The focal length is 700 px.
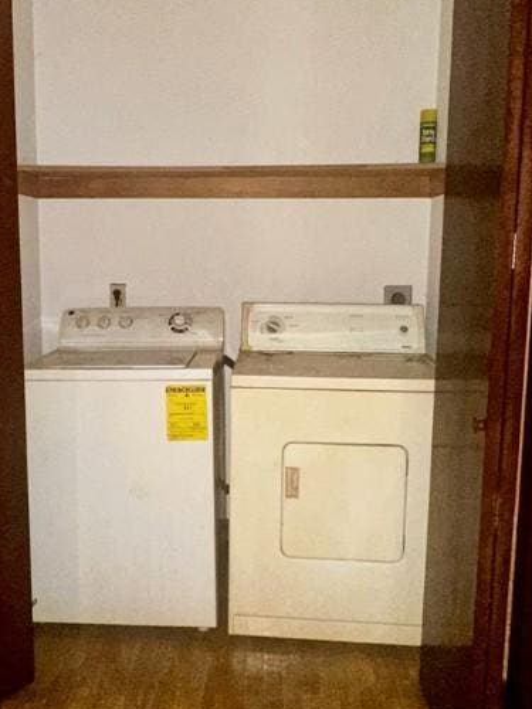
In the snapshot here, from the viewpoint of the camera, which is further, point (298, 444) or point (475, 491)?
point (298, 444)

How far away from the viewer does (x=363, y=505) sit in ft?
7.67

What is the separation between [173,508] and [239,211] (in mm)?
1265

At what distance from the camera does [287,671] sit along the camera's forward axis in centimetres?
234

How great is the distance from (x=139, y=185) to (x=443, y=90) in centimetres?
122

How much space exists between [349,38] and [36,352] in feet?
5.96

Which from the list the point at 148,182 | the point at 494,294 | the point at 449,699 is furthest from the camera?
the point at 148,182

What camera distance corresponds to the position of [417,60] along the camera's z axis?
9.18ft

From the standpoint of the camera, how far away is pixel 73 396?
2.33 metres

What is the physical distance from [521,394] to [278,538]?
99cm

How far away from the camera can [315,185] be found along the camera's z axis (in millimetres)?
2795

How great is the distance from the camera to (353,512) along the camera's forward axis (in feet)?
7.69

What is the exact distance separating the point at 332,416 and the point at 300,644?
0.85 meters

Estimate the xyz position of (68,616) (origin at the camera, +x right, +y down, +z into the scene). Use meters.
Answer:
(-0.70, 0.92, 2.45)

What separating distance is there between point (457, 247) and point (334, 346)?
874 mm

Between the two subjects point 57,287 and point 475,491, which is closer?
point 475,491

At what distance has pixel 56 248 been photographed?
293 cm

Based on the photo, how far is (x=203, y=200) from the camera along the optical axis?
2913 mm

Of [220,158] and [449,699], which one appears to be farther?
[220,158]

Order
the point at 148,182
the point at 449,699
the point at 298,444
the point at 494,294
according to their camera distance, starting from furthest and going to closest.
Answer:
the point at 148,182 → the point at 298,444 → the point at 449,699 → the point at 494,294

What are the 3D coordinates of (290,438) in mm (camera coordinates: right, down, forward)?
(77, 277, 2320)

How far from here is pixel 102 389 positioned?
232 cm

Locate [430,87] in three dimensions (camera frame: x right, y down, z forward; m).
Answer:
(0.66, -1.07, 2.81)
